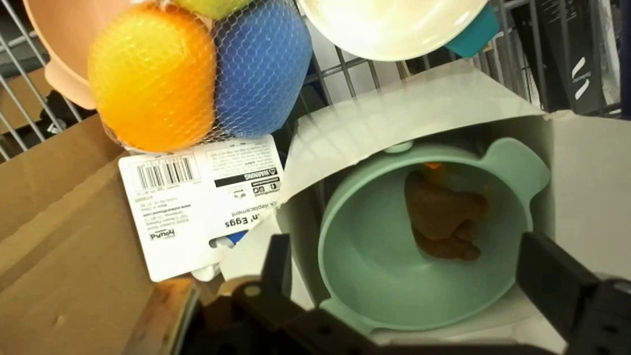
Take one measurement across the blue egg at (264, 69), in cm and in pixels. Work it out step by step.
Actual size ≈ 5.6 cm
Endpoints: (217, 69), (308, 69)
Apparent size = 308 − 217 = 91 px
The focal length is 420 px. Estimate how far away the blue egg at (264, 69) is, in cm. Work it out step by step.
Depth = focal length × actual size / apparent size = 420 × 5.6 / 91 = 25.8 cm
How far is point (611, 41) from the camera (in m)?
0.74
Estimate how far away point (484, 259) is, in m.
0.26
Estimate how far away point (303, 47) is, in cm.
25.3
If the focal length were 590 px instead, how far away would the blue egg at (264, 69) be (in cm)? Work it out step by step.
Depth = focal length × actual size / apparent size = 590 × 5.6 / 91 = 36.3 cm
